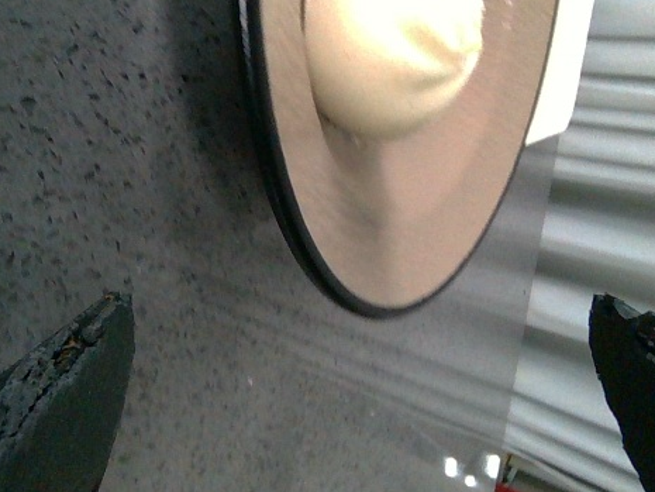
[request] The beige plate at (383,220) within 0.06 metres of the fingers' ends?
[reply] No
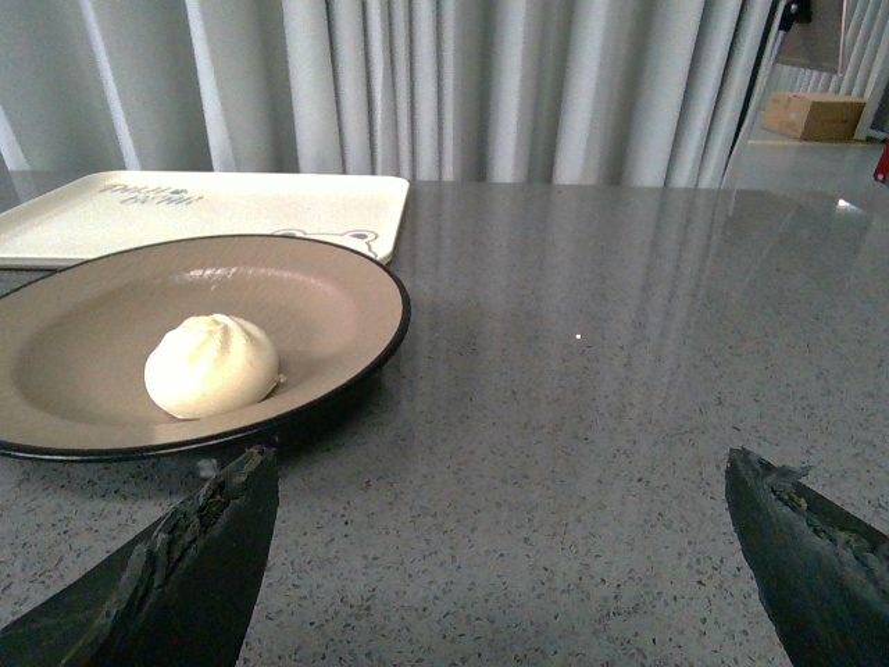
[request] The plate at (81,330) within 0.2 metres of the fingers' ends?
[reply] No
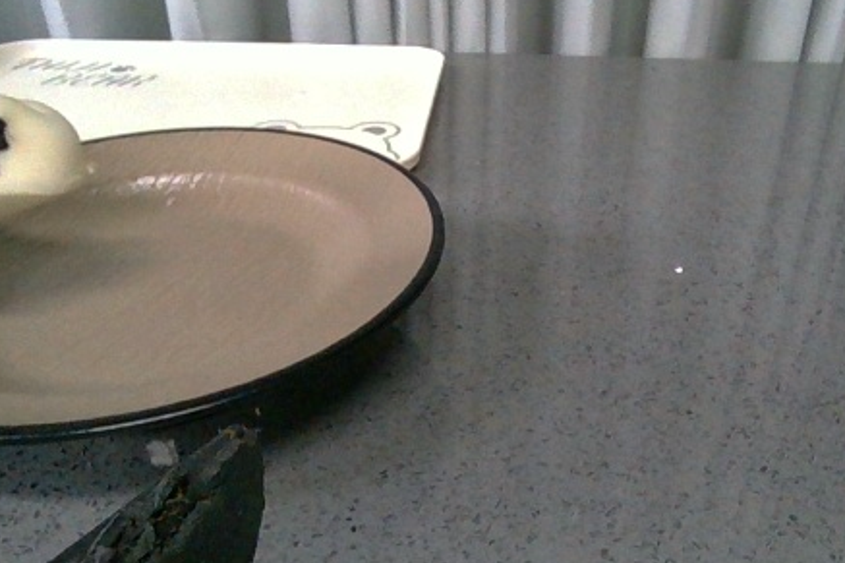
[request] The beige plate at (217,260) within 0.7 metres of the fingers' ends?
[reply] Yes
